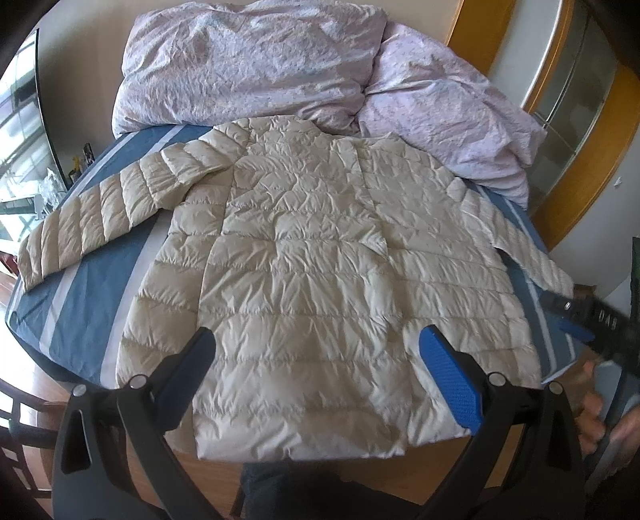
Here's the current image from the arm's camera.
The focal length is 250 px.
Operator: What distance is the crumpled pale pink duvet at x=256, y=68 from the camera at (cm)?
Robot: 39.0
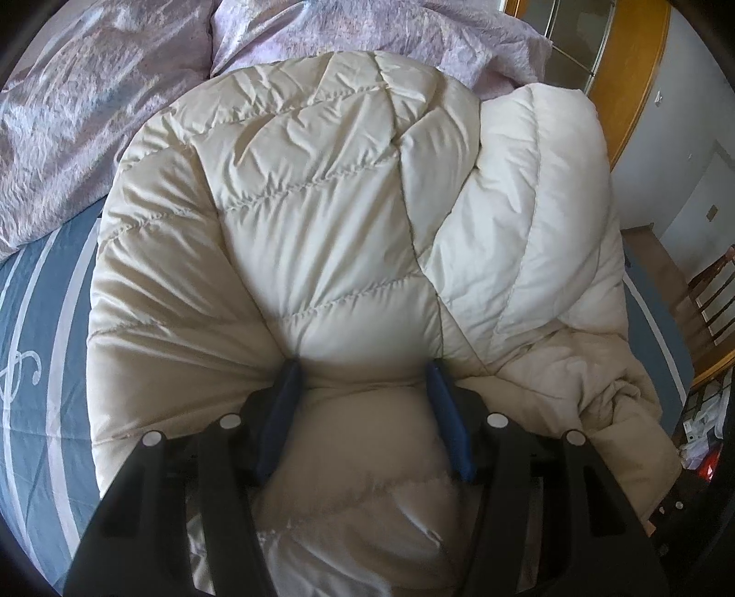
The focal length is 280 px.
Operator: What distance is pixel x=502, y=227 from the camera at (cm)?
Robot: 9.5
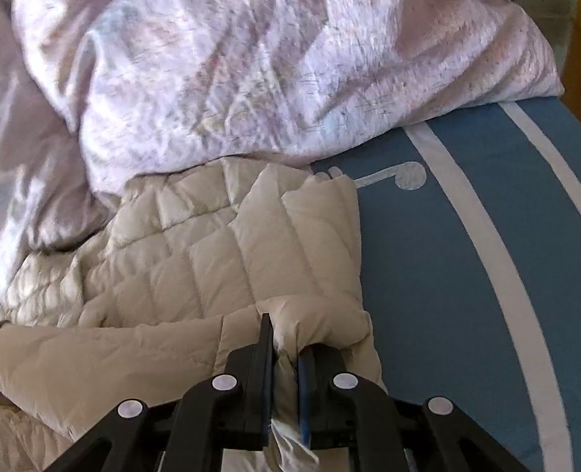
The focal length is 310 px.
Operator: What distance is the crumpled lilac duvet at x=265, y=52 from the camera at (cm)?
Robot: 20.7
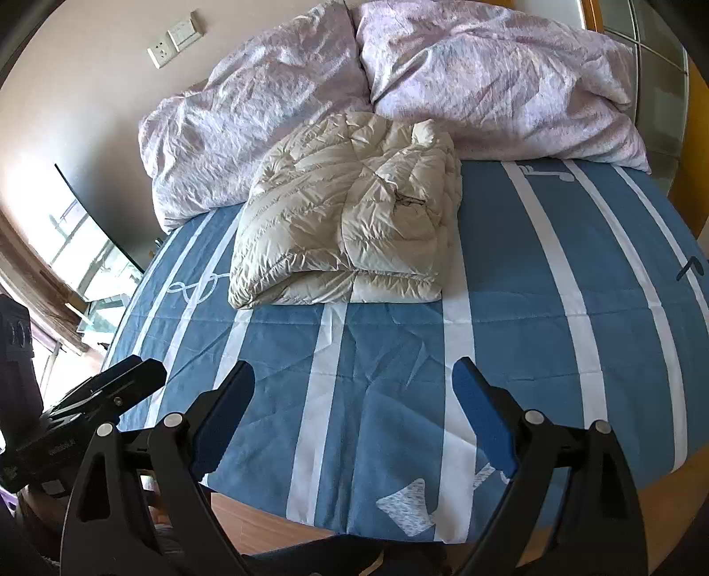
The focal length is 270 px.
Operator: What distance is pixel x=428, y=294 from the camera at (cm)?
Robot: 28.4
